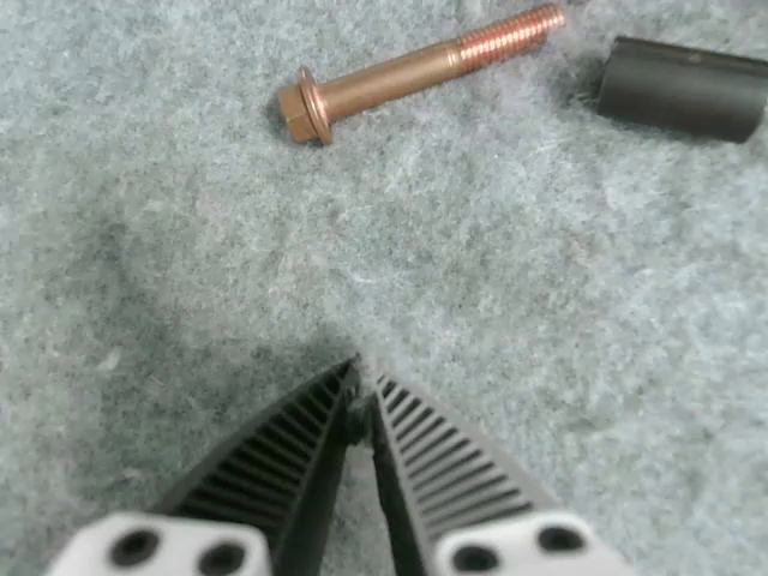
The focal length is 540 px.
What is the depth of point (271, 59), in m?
0.14
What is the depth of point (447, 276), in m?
0.13
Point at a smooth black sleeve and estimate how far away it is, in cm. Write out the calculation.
Location: (681, 88)
Opposite edges: (677, 131), (691, 49)
Apparent size = √((691 - 677)² + (131 - 49)²) = 83 px
Real size ≈ 1.7 cm
Depth = focal length × real size / apparent size = 540 × 1.7 / 83 = 11.1 cm
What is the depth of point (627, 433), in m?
0.12
